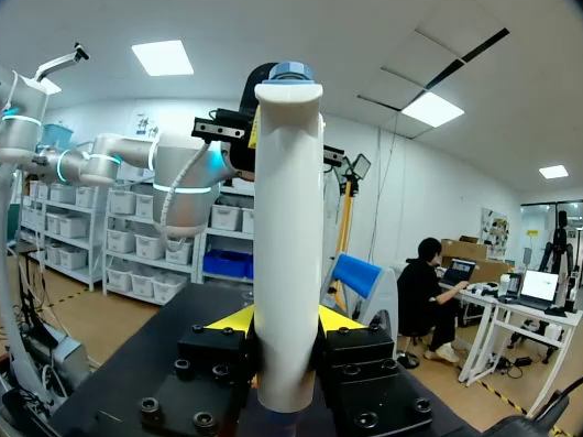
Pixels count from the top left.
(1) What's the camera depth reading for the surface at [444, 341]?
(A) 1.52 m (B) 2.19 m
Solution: A
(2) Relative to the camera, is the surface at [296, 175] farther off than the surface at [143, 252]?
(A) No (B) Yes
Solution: A
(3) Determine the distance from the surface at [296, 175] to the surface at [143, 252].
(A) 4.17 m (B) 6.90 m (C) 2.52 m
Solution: C
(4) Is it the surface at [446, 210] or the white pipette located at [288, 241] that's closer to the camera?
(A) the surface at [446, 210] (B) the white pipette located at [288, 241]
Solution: B
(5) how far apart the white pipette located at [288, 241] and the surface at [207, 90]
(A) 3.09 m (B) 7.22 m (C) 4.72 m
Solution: A
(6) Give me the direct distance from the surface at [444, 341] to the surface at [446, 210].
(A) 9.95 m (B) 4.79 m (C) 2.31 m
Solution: C
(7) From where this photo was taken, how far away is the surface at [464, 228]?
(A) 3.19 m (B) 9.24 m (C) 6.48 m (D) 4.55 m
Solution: A
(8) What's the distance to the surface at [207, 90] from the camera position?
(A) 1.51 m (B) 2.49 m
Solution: B
